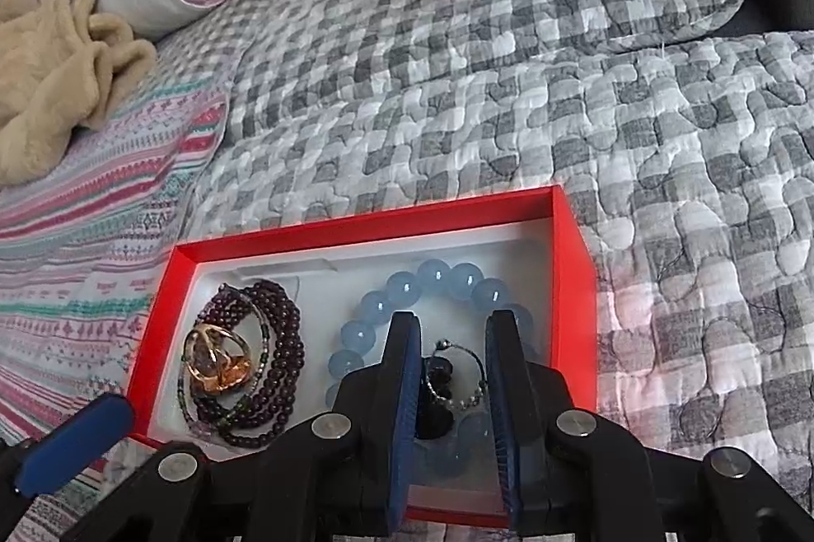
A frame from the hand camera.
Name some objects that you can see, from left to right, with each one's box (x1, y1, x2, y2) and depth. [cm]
red box: [127, 186, 596, 526]; 12.9 cm
gold ring: [183, 323, 255, 395]; 18.7 cm
light blue bead bracelet: [329, 259, 534, 381]; 15.6 cm

